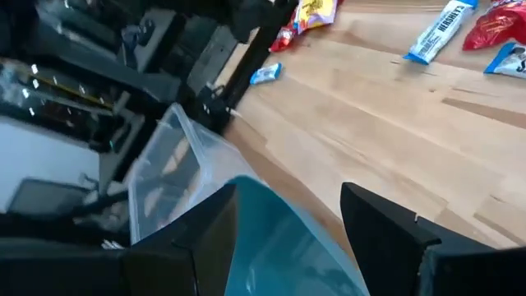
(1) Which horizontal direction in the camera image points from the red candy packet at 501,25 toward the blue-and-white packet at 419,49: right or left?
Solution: Left.
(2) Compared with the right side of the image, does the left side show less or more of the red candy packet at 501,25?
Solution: Less.
